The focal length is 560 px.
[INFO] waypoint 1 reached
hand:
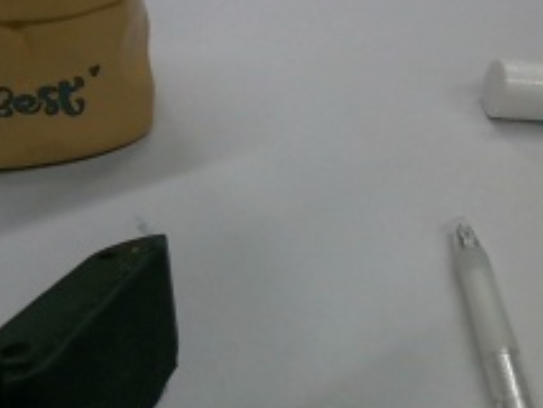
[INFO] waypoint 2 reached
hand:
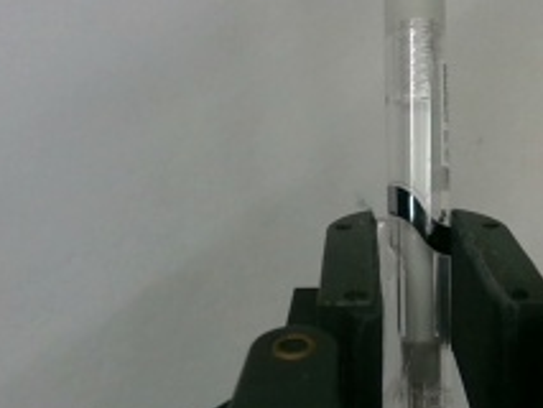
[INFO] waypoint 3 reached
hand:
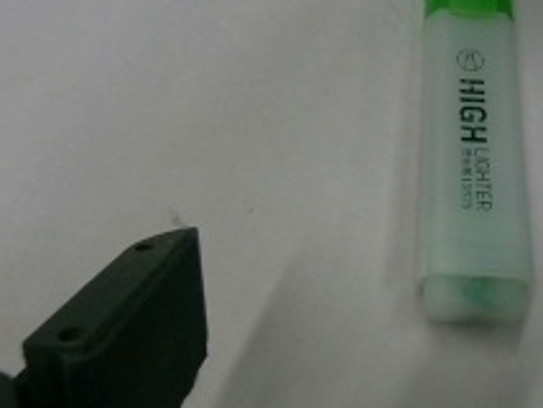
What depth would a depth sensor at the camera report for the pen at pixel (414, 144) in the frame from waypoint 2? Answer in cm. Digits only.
8.2
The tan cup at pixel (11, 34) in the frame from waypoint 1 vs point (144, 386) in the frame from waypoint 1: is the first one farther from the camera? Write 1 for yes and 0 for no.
1
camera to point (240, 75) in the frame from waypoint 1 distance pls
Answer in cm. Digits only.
25.2
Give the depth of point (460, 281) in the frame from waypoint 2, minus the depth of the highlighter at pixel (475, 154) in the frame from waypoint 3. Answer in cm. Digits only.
-4.2
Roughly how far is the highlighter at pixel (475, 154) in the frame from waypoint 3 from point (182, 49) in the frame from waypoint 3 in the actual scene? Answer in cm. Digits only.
9.1
